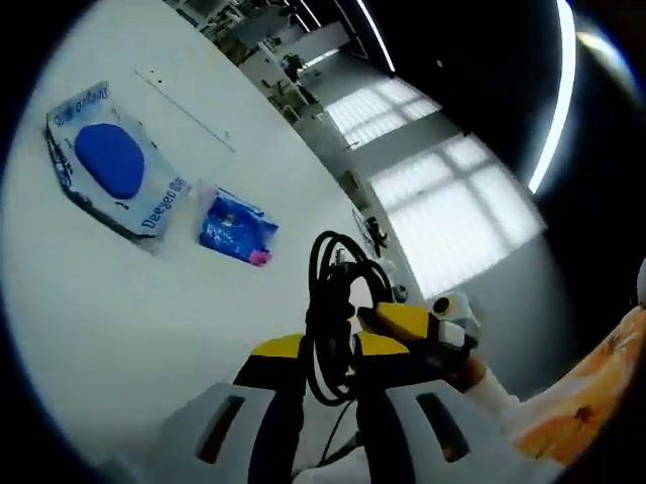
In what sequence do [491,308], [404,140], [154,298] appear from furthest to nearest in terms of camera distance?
[404,140] > [491,308] > [154,298]

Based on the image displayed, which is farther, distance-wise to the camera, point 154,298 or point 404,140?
point 404,140

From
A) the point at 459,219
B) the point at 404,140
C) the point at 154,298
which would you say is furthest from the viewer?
the point at 404,140

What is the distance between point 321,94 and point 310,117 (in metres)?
2.44

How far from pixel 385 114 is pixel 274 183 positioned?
364.6cm

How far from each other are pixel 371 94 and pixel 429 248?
347.1 centimetres

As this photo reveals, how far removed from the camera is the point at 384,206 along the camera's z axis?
2611mm

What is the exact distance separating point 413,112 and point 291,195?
11.540ft

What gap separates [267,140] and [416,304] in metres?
2.04

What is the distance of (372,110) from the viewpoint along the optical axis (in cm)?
341.0

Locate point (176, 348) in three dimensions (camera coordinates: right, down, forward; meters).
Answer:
(-0.138, 0.096, 0.135)

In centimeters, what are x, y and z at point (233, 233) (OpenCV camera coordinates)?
(-13.5, -1.0, 27.7)

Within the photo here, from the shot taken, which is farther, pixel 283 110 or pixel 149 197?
pixel 283 110

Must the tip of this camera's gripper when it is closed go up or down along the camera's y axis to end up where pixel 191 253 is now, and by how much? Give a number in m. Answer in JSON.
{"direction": "up", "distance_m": 0.036}

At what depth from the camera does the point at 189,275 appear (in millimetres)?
188

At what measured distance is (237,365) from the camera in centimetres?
18.6

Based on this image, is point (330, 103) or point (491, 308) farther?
point (330, 103)

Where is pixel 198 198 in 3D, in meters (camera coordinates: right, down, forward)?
(-0.178, -0.057, 0.245)

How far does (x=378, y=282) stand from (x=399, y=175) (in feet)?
9.21

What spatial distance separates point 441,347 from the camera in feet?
0.49

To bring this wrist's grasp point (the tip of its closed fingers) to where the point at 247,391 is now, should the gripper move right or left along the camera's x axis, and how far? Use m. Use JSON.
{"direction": "left", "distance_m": 0.026}

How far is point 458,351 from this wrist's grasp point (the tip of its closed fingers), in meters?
0.14

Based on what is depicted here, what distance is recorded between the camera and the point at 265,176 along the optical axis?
1.516 ft

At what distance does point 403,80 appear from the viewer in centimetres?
340.3

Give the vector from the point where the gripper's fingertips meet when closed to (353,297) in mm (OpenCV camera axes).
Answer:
(75, 125, 510)

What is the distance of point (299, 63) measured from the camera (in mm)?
2523

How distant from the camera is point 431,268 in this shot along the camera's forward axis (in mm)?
2086
